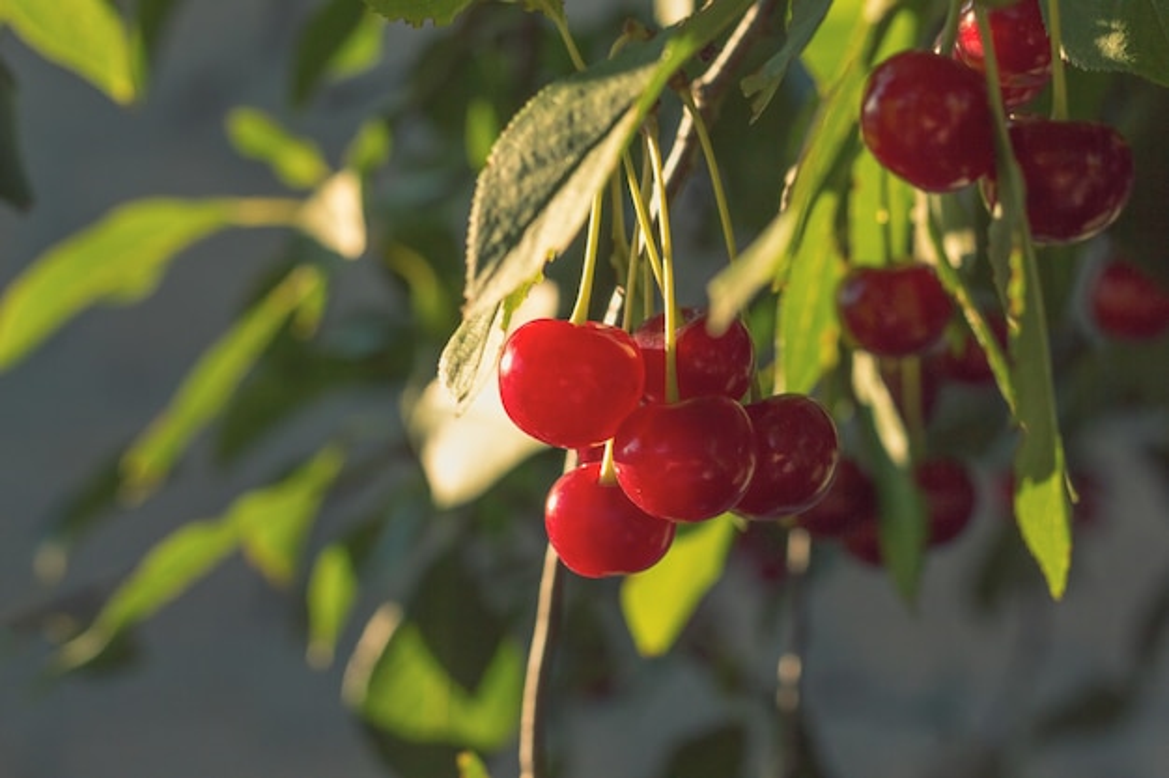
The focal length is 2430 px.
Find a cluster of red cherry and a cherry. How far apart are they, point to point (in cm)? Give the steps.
Cluster of red cherry: at (660, 433), depth ≈ 33.6 cm
Cherry: at (1070, 176), depth ≈ 34.6 cm
Difference across the image ≈ 6.9 cm
Depth difference = 34.6 - 33.6 = 1.0 cm
Distance = sqrt(difference across the image^2 + depth difference^2) = sqrt(6.9^2 + 1.0^2) = 7.0 cm
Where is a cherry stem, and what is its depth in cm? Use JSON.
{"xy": [712, 172], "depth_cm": 35.3}
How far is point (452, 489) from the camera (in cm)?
49.0
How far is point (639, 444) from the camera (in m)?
0.338
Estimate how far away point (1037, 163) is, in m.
0.348
